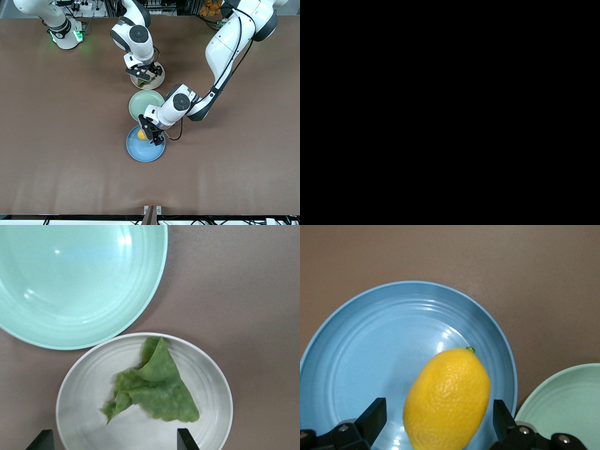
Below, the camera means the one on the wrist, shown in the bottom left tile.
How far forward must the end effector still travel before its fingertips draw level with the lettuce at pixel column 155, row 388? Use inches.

2.4 in

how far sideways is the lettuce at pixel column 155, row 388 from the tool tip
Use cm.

right 3.9 cm

